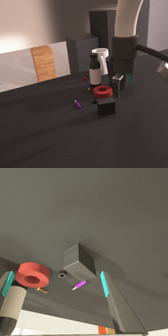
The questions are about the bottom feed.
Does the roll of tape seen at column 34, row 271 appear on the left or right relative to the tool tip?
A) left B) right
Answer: A
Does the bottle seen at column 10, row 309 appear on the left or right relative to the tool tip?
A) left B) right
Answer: A
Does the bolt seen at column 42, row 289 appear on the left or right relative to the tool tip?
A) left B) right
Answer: A
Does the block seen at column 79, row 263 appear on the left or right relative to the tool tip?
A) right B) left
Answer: A
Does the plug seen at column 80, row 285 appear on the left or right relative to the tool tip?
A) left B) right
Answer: B
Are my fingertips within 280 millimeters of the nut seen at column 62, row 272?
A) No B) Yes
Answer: B
